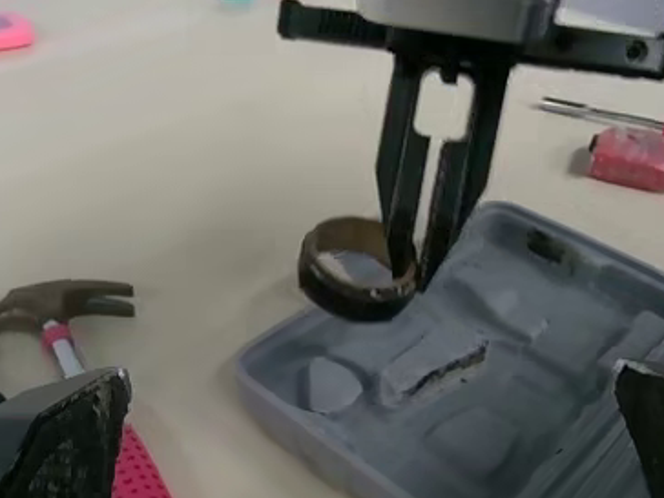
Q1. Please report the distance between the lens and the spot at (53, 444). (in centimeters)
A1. around 7.3 centimeters

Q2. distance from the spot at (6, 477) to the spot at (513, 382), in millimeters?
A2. around 248 millimeters

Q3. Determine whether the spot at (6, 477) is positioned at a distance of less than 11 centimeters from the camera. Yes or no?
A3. yes

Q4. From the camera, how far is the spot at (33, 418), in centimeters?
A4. around 7.2 centimeters

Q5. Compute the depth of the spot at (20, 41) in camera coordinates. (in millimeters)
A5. around 593 millimeters

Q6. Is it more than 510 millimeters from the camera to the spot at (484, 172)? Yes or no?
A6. no

